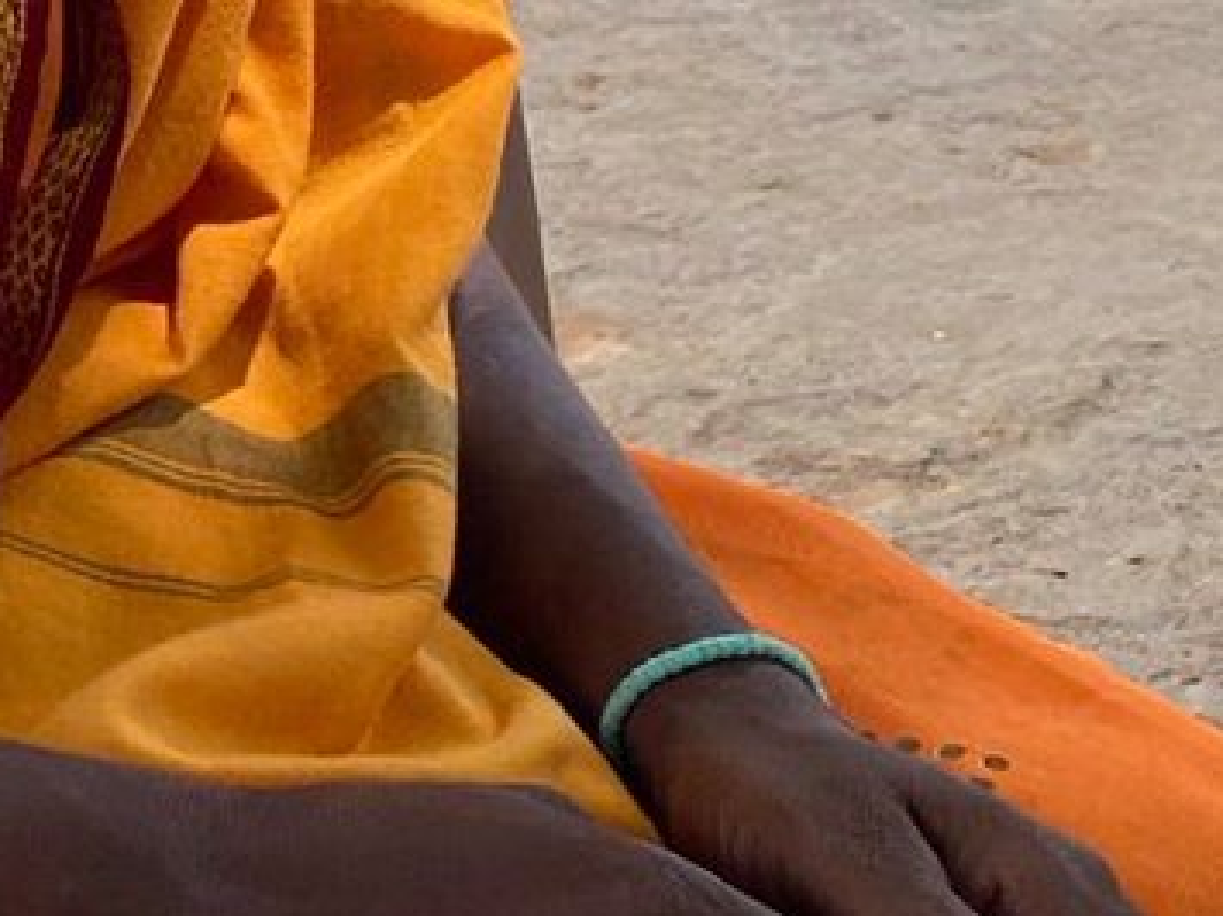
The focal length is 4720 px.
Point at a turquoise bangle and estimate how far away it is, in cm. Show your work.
Location: (694, 662)
Edge pixels: (601, 714), (794, 645)
Apparent size = sqrt((794 - 601)**2 + (714 - 645)**2) = 205 px
Actual size ~ 5.3 cm
Distance from the camera = focal length * actual size / apparent size = 4720 * 5.3 / 205 = 122.0 cm
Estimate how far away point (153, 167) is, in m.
1.19
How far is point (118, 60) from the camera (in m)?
1.16
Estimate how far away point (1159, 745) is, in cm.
122.2
